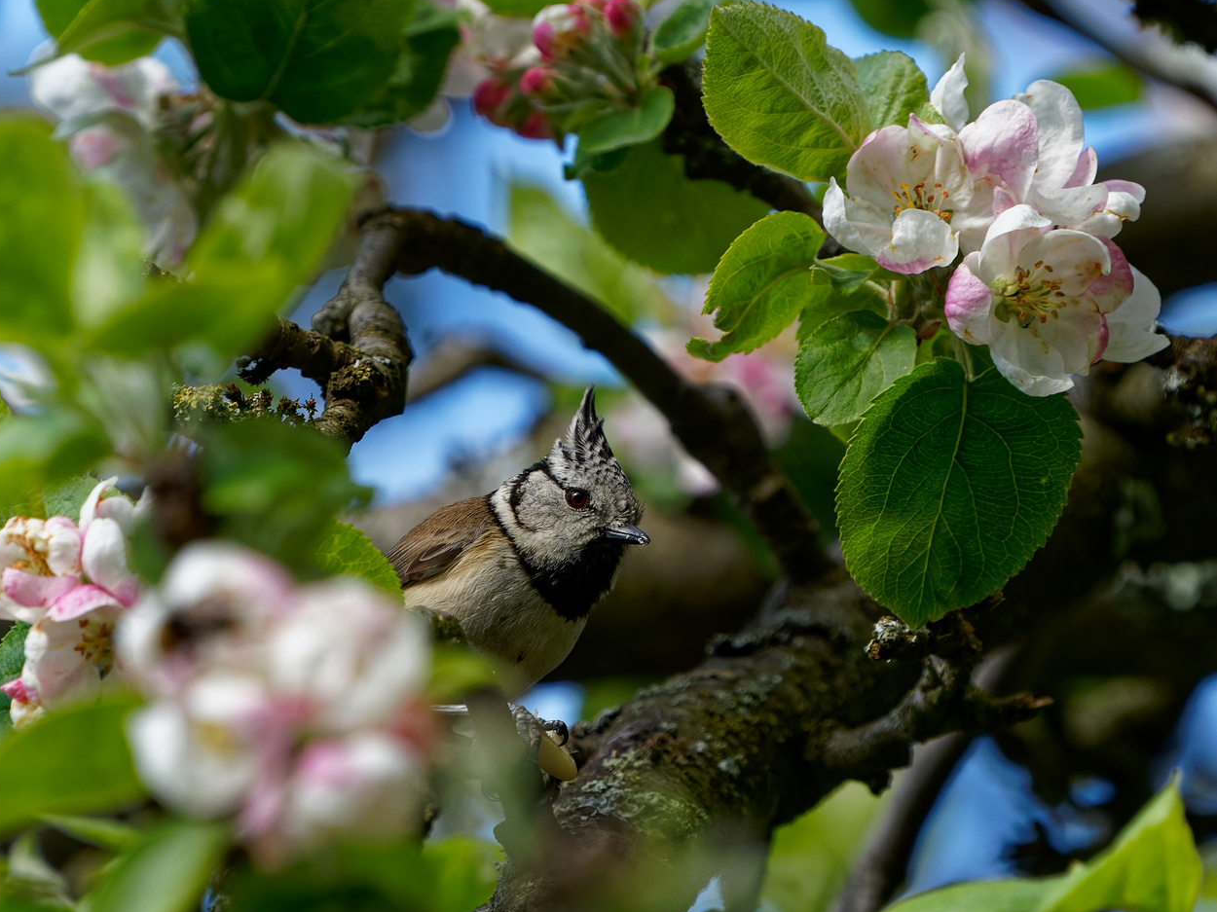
The 3D distance between the green leaf located at (x=951, y=487) and the blossom cluster located at (x=1004, y=229) comes to 7.0 centimetres.
From the white flower petal located at (x=1055, y=132) to the surface at (x=150, y=167) it is 29.8 centimetres.
Of the green leaf located at (x=951, y=487) and the surface at (x=150, y=167), the shallower in depth is the green leaf located at (x=951, y=487).
The surface at (x=740, y=820) lies at a distance from the surface at (x=993, y=551) of about 14.5 centimetres.
The estimated depth of the blossom cluster located at (x=1004, y=229) from the camera is 43.9 centimetres.
